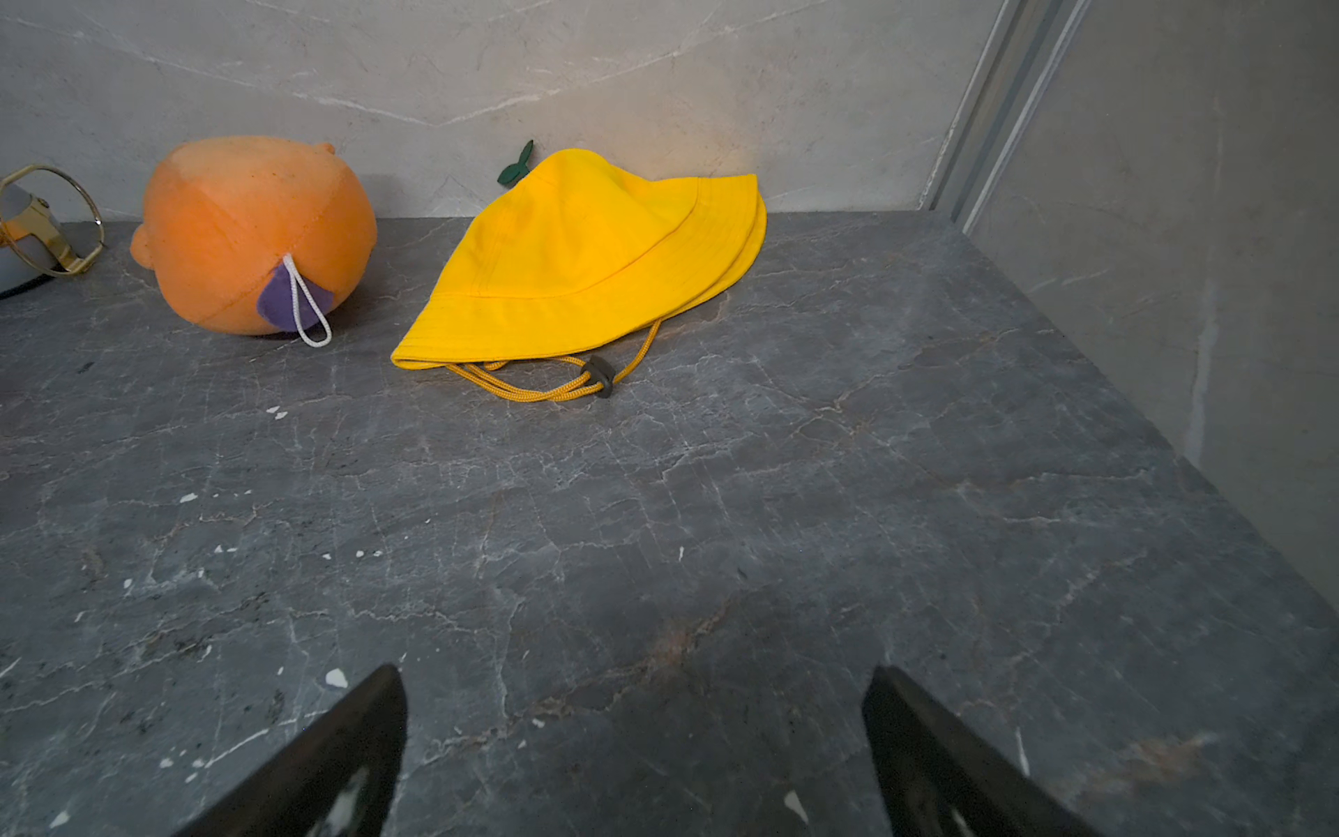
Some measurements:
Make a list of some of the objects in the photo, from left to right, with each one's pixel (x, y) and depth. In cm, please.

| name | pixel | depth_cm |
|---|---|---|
| orange plush toy | [238, 235] | 22.3 |
| yellow bucket hat | [586, 252] | 30.9 |

